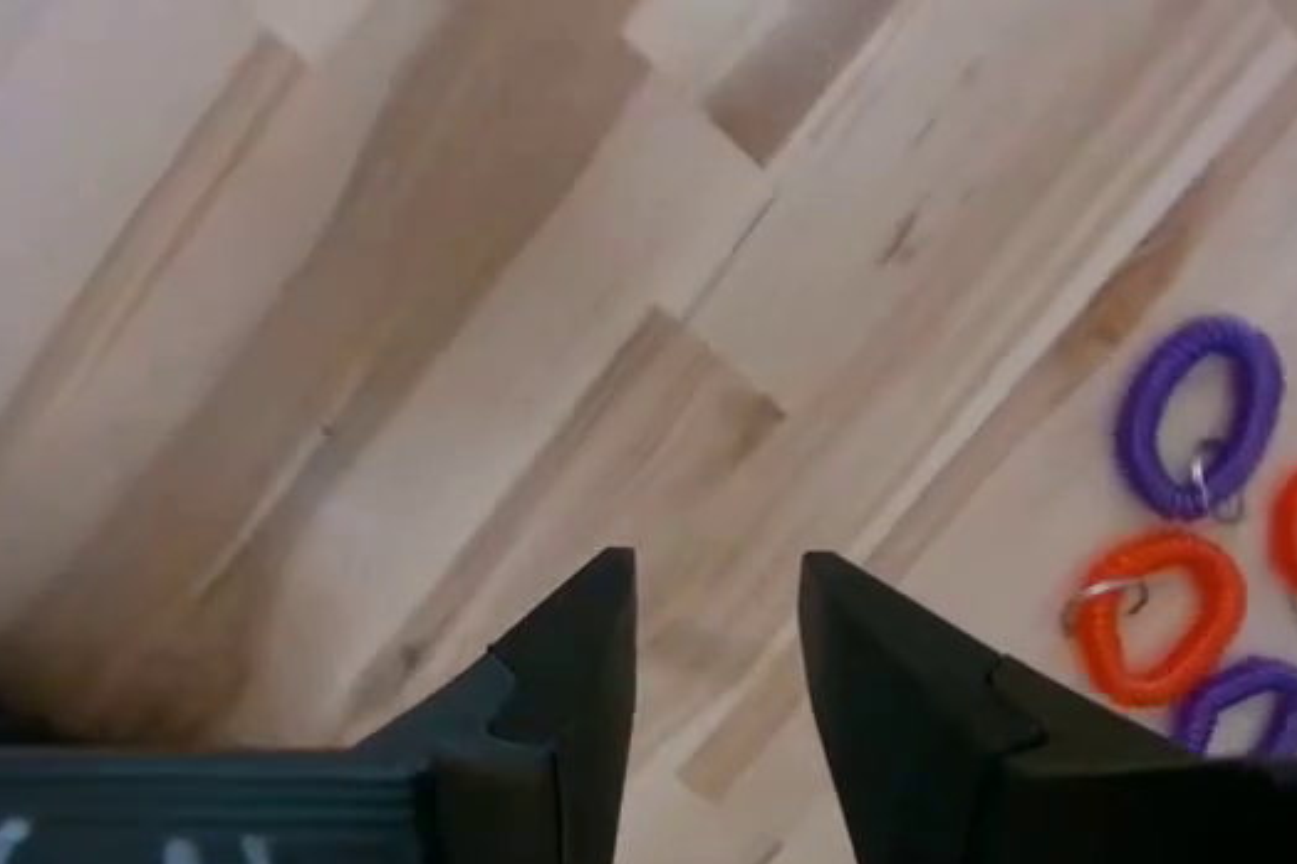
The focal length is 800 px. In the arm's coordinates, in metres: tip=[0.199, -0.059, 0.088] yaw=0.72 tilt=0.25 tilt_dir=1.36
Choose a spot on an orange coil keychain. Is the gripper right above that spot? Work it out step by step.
Orange coil keychain: at (1167, 548)
Where the gripper would land: (625, 456)
Offset right in the image ~ 0.157 m
Offset up in the image ~ -0.032 m
Image right, in the arm's axes = (cos(yaw), sin(yaw)) = (cos(0.72), sin(0.72)) = (0.752, 0.659)
Image up, in the arm's axes = (-sin(yaw), cos(yaw)) = (-0.659, 0.752)
Move = offset right * image right + offset up * image up = 0.157 * (0.752, 0.659) + (-0.032) * (-0.659, 0.752) = (0.139, 0.079) m
Goal = tip + move = (0.199, -0.059) + (0.139, 0.079) = (0.338, 0.020) m
Length of the move = sqrt(0.139**2 + 0.079**2) = 0.160 m
Lined up (within 0.02 m)? 0.160 >= 0.02, so no
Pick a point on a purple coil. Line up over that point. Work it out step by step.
Purple coil: at (1216, 335)
Where the gripper would land: (625, 456)
Offset right in the image ~ 0.163 m
Offset up in the image ~ 0.028 m
Image right, in the arm's axes = (cos(yaw), sin(yaw)) = (cos(0.72), sin(0.72)) = (0.752, 0.659)
Image up, in the arm's axes = (-sin(yaw), cos(yaw)) = (-0.659, 0.752)
Move = offset right * image right + offset up * image up = 0.163 * (0.752, 0.659) + 0.028 * (-0.659, 0.752) = (0.104, 0.128) m
Goal = tip + move = (0.199, -0.059) + (0.104, 0.128) = (0.303, 0.069) m
Length of the move = sqrt(0.104**2 + 0.128**2) = 0.165 m
Lined up before the move (within 0.02 m)? 0.165 >= 0.02, so no
